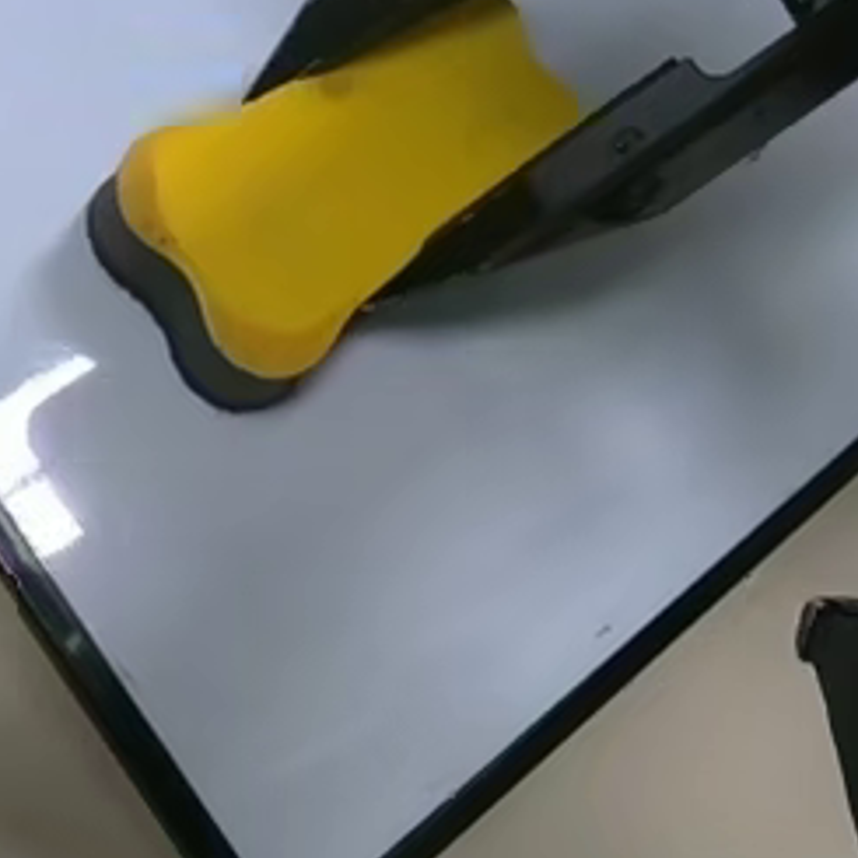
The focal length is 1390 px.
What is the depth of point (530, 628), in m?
0.19
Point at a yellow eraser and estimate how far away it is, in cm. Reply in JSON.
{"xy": [260, 218], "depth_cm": 17.0}
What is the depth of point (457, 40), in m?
0.18
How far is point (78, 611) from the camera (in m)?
0.17
